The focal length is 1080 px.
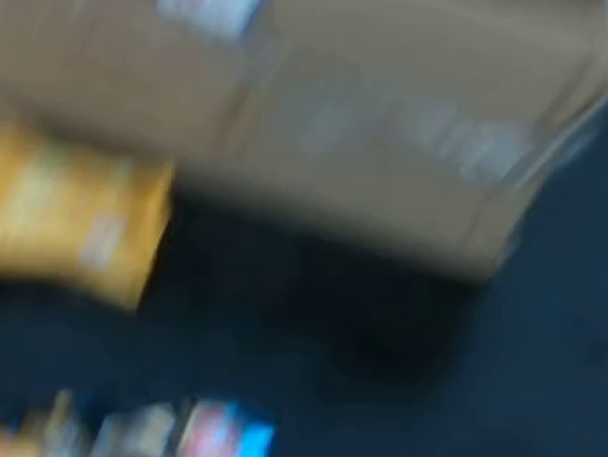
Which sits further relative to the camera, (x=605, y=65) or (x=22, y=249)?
(x=22, y=249)

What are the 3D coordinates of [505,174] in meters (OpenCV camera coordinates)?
(0.082, -0.022, 0.443)

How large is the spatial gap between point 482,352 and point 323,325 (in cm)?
7.5

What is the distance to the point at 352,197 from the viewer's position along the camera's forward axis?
0.489m

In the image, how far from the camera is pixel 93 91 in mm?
481

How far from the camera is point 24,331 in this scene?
0.467m

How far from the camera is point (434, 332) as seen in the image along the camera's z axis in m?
0.500

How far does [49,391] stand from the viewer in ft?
1.484

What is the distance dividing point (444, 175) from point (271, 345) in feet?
0.354

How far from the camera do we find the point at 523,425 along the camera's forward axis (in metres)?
0.477

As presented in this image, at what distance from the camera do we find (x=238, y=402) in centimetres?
46.1

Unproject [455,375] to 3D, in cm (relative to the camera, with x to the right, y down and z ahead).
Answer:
(6.9, 6.7, 48.7)

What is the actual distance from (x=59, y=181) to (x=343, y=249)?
136 mm

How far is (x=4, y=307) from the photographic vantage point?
0.474 meters

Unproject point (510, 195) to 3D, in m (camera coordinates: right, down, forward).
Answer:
(0.087, -0.014, 0.456)

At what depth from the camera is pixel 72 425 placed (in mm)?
443

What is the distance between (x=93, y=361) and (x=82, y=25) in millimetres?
140

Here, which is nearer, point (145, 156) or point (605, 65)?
point (605, 65)

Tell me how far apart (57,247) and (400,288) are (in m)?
0.159

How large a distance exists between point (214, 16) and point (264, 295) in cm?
13.8
